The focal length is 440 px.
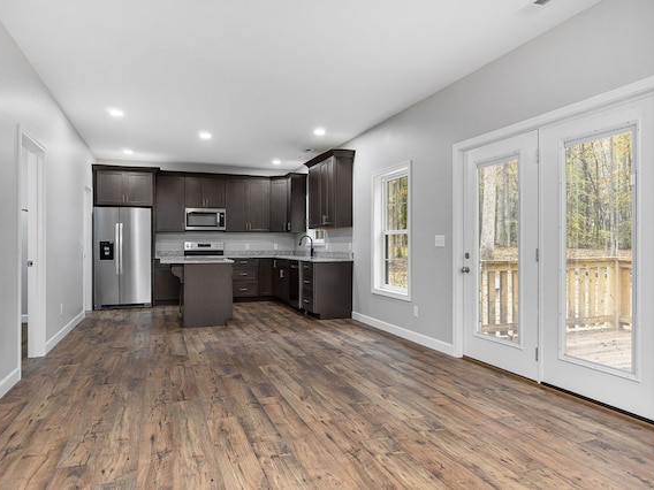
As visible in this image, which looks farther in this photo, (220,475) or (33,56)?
(33,56)

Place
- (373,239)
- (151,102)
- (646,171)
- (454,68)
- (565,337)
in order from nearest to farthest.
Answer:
(646,171) → (565,337) → (454,68) → (151,102) → (373,239)

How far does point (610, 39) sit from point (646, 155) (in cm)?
80

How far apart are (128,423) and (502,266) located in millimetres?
3088

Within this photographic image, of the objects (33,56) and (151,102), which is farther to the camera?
(151,102)

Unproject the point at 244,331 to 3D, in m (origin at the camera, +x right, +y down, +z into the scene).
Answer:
(-1.05, 1.10, 5.55)

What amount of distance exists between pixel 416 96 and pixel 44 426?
4.27 meters

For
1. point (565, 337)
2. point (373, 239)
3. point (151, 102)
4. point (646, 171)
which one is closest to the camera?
point (646, 171)

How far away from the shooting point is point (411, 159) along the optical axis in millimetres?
5004

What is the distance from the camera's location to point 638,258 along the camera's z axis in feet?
8.88

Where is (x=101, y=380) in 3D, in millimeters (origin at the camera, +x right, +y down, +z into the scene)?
(-1813, 1089, 3494)

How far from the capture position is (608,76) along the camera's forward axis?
2859 mm

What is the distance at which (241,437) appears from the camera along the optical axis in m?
2.45

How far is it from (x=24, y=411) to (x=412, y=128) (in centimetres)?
436

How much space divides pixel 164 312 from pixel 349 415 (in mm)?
5153

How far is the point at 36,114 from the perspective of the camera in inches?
155

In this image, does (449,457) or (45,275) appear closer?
(449,457)

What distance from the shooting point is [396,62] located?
3810mm

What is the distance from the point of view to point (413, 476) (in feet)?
6.72

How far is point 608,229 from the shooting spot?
2.92 metres

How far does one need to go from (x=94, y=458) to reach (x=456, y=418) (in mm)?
2060

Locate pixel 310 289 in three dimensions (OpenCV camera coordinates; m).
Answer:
(-0.25, 0.65, 6.48)

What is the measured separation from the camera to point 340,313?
643 cm
